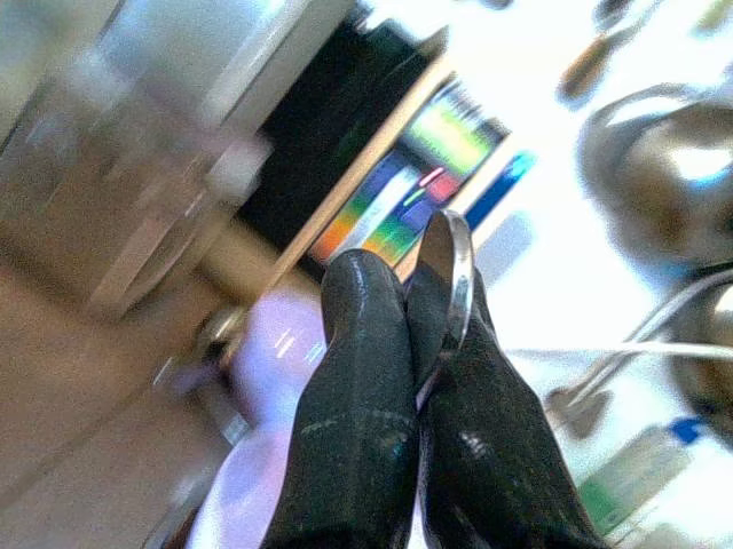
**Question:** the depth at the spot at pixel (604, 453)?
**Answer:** about 60.8 cm

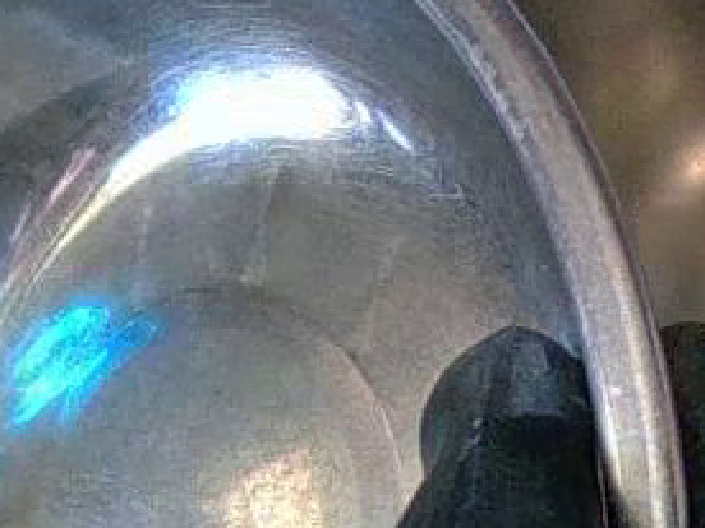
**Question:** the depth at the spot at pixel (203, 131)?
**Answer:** about 15.7 cm

